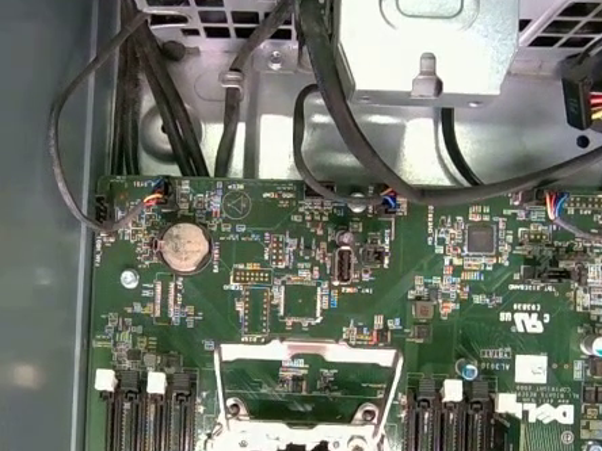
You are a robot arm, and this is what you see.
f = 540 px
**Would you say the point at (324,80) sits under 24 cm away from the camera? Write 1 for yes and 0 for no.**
1

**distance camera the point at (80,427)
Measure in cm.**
21.6 cm

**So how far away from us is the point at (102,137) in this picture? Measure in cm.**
23.7 cm

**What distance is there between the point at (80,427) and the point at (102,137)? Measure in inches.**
5.0 in

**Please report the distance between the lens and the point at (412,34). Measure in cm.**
15.4 cm

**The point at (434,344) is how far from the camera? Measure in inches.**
8.9 in

